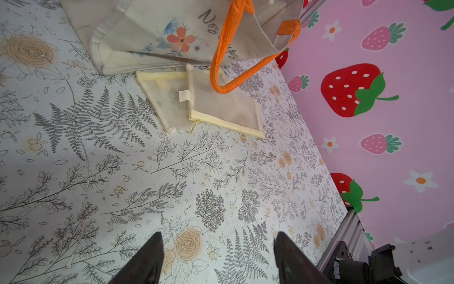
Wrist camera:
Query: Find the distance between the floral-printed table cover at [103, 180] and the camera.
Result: About 0.199 m
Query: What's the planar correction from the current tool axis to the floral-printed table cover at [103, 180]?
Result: Left 0.149 m and down 0.037 m
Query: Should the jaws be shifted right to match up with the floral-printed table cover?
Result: No
